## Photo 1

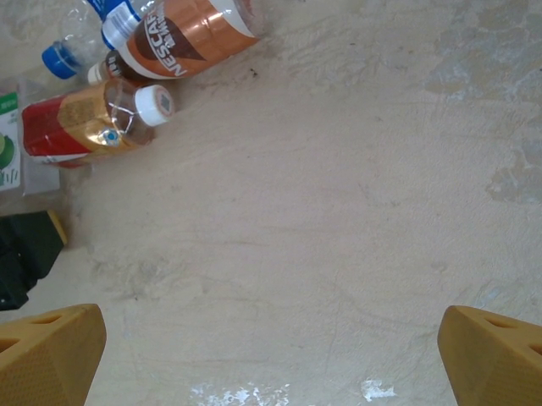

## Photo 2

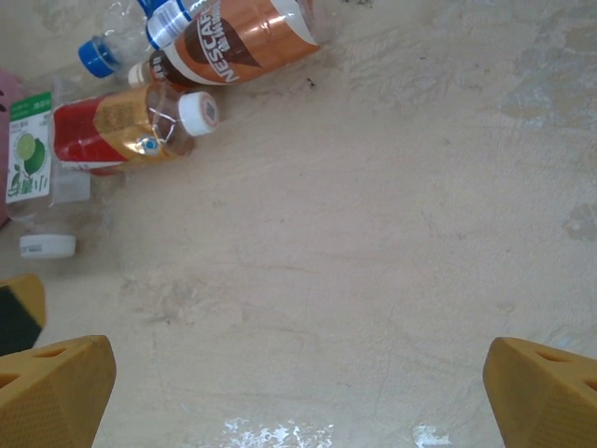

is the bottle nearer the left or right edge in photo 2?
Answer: left
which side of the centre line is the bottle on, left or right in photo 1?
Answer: left
